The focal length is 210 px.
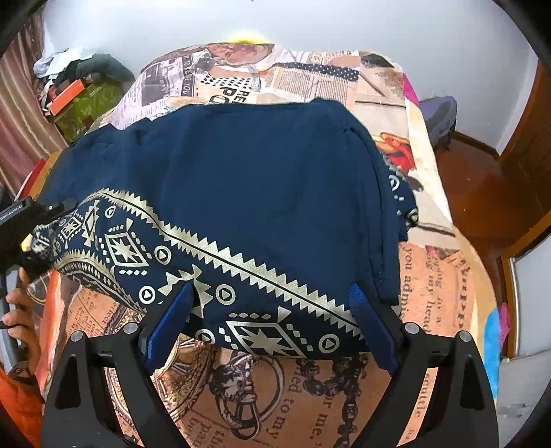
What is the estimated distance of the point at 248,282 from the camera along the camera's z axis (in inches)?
4.22

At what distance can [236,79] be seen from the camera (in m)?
0.39

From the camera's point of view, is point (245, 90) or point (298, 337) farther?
point (245, 90)

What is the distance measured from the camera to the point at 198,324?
106 millimetres

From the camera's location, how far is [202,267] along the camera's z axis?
11.2cm

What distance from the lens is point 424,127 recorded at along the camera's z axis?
37.1 cm

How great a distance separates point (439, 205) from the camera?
26.5 cm

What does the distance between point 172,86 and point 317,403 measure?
55.2 centimetres

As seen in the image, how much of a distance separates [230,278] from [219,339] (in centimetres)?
3.7

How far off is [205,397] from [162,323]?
64mm

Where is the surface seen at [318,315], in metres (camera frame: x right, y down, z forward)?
(0.025, 0.044, 0.100)

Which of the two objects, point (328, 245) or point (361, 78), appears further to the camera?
point (361, 78)

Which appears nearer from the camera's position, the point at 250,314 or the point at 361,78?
the point at 250,314

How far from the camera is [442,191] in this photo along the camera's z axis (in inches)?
11.42

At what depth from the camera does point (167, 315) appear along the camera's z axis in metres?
0.08

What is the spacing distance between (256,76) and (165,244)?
0.45m

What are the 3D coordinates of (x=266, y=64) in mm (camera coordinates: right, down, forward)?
(-5, -388, 394)

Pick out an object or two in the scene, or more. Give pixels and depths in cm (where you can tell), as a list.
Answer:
- printed bedspread [448,283]: 11.6 cm
- navy garment [262,193]
